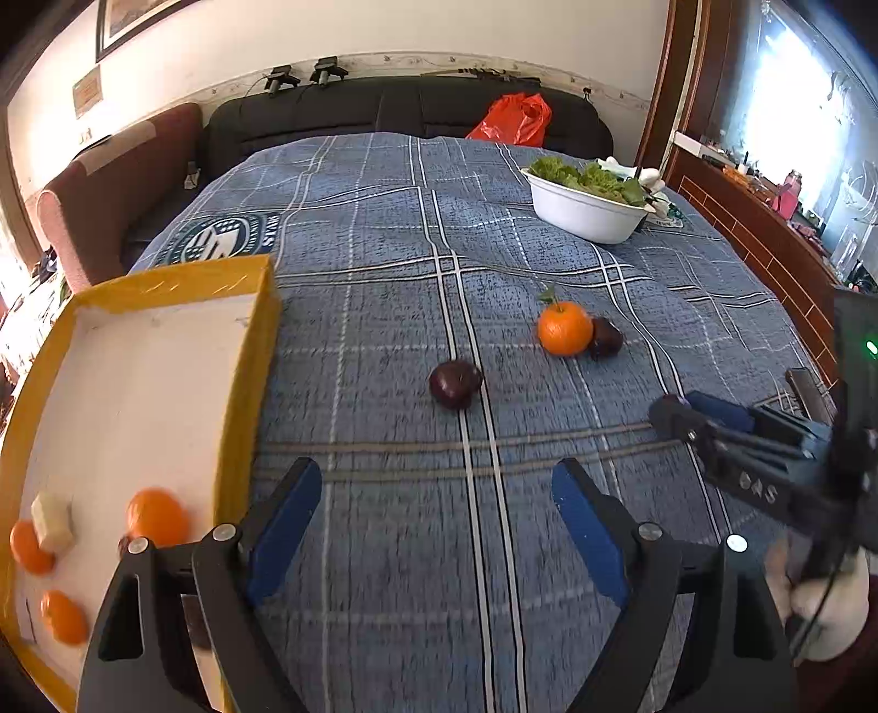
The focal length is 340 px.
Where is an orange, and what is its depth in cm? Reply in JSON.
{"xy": [566, 328], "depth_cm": 20.3}
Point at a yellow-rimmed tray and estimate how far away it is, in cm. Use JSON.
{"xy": [242, 384], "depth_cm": 14.9}
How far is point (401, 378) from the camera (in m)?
0.202
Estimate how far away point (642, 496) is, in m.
0.160
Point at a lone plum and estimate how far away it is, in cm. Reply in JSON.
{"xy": [454, 383], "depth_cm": 18.0}
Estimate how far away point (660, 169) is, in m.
1.167
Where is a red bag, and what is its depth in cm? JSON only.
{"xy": [513, 118], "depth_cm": 82.1}
